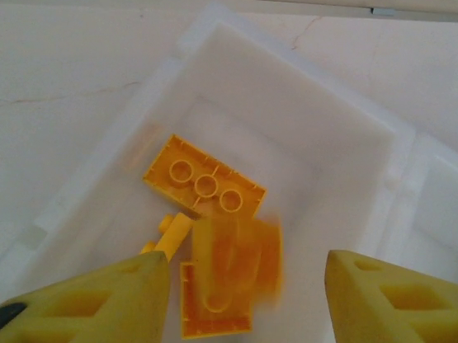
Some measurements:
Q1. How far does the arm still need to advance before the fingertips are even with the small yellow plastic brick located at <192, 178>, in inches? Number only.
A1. 3.4

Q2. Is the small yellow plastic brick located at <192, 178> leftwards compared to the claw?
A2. yep

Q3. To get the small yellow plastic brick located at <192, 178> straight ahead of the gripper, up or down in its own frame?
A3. down

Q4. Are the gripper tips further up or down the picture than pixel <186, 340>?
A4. up

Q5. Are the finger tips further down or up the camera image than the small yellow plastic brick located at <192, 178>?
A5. down

